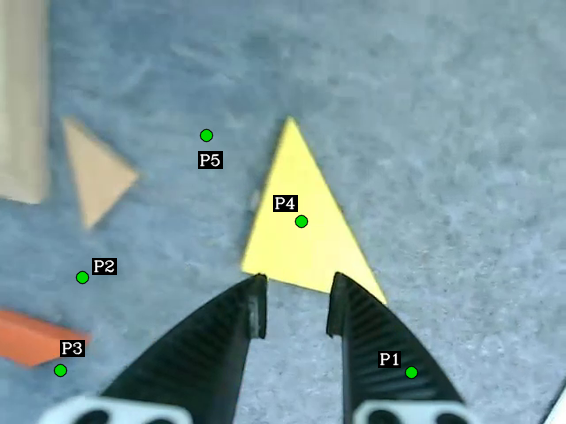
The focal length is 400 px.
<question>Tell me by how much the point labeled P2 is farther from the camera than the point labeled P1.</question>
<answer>10.7 cm</answer>
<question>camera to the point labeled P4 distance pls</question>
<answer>16.7 cm</answer>
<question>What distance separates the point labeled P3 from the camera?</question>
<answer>21.6 cm</answer>
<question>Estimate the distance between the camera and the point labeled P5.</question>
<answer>16.3 cm</answer>
